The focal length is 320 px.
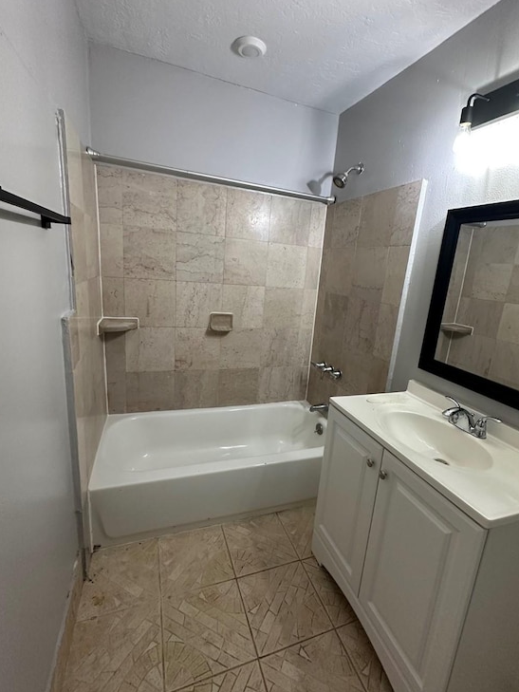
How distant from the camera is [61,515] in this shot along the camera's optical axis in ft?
3.85

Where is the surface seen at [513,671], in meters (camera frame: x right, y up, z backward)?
(0.81, -1.03, -0.98)

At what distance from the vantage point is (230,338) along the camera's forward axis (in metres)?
2.29

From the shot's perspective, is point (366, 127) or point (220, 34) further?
point (366, 127)

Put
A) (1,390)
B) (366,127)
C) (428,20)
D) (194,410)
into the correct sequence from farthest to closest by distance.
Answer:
(194,410), (366,127), (428,20), (1,390)

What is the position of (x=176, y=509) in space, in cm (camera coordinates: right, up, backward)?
(-42, -84, -168)

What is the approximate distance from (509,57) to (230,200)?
1.45 m

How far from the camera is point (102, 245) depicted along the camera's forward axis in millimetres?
1904

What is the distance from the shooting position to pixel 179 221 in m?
1.99

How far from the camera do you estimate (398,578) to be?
3.37ft

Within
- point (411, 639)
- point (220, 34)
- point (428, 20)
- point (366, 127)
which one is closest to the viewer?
point (411, 639)

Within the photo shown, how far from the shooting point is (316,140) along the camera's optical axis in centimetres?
210

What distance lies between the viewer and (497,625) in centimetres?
87

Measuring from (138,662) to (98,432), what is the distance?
1.06 meters

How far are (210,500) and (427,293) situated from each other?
5.01 feet

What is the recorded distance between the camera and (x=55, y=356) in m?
1.12

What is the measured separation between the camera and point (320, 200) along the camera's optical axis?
2.14 metres

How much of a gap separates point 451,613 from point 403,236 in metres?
1.47

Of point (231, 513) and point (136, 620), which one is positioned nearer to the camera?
point (136, 620)

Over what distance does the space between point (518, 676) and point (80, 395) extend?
6.05ft

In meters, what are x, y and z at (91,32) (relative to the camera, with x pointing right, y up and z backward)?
(-0.81, 1.53, -1.57)

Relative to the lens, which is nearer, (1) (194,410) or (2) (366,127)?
(2) (366,127)

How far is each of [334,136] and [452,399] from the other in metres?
1.88
